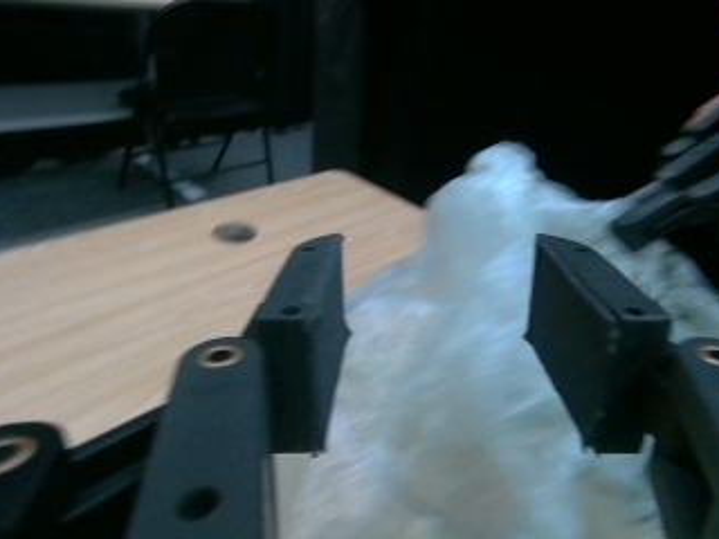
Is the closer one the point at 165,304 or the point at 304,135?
the point at 165,304

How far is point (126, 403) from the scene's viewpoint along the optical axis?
1.177 ft

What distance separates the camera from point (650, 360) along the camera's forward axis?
0.073m

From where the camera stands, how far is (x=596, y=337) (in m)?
0.078

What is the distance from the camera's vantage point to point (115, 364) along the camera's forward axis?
388mm

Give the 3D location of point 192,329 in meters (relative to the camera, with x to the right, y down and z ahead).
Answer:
(-0.142, 0.051, 0.431)

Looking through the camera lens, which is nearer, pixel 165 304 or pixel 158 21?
pixel 165 304

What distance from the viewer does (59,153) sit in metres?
2.041

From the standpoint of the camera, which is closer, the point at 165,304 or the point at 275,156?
the point at 165,304

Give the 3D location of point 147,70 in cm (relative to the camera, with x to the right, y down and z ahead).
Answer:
(-73.4, -69.2, 175.5)

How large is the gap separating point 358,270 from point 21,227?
1596mm

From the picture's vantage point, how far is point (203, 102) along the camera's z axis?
1.720m

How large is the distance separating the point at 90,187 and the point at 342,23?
3.895ft

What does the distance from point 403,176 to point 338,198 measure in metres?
0.865

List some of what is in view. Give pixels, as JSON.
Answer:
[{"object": "blurred bag", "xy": [452, 337]}]

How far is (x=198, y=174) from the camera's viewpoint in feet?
6.879

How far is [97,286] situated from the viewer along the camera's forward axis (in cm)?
46.5

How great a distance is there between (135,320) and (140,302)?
26 mm
